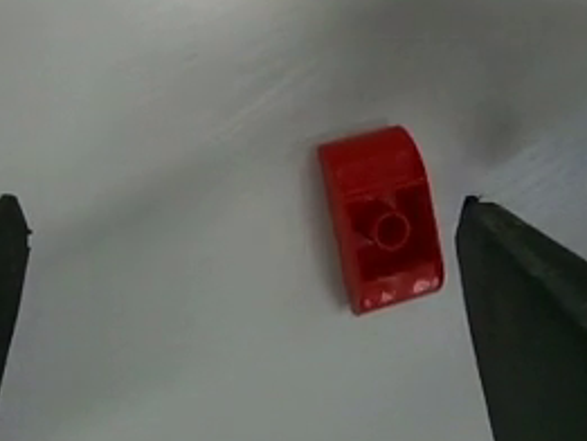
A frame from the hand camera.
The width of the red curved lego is three centimetres.
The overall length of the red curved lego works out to six centimetres.
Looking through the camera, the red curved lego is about twenty-nine centimetres away.
